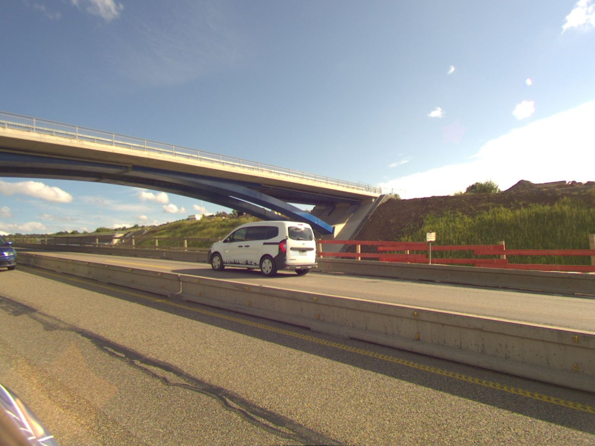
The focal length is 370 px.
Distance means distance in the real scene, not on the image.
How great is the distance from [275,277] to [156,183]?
30615 mm

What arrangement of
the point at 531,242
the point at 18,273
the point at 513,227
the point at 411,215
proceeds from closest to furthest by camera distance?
the point at 18,273 → the point at 531,242 → the point at 513,227 → the point at 411,215

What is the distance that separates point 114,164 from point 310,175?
22.9 m

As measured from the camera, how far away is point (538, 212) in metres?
39.0

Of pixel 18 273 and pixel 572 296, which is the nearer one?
pixel 572 296

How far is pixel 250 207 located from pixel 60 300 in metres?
40.7

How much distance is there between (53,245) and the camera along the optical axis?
3830 cm

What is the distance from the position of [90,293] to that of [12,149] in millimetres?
23193

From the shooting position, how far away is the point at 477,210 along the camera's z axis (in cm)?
4496

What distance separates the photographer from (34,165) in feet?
90.1

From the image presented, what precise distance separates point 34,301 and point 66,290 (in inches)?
56.8

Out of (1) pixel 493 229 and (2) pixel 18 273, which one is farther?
(1) pixel 493 229

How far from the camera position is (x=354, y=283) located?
1055 cm

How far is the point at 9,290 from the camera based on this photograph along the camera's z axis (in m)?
9.68

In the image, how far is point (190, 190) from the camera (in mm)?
42142

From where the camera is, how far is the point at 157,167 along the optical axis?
3305cm

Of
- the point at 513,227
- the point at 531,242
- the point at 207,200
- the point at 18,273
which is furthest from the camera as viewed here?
the point at 207,200

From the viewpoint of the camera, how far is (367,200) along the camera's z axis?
58.7 meters

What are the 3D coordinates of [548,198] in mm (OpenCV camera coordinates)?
(28532, -2696, 41147)

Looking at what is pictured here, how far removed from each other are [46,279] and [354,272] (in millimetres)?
9475

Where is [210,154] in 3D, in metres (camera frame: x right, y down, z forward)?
(-8.21, -6.28, 35.30)

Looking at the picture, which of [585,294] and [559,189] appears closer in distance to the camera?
[585,294]

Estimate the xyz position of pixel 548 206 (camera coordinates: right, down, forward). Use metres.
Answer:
(27.14, -1.70, 39.18)
